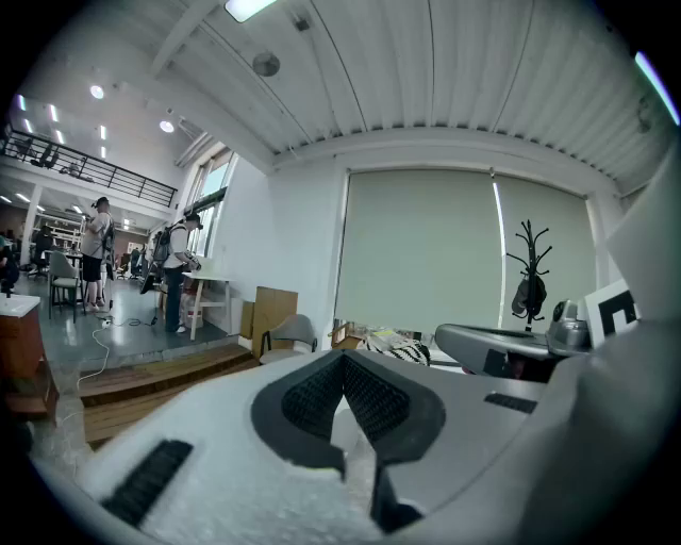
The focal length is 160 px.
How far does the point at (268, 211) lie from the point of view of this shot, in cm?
203.8 cm
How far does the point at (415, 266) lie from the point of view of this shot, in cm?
151.7 cm
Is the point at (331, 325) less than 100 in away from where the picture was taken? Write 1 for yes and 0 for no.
1
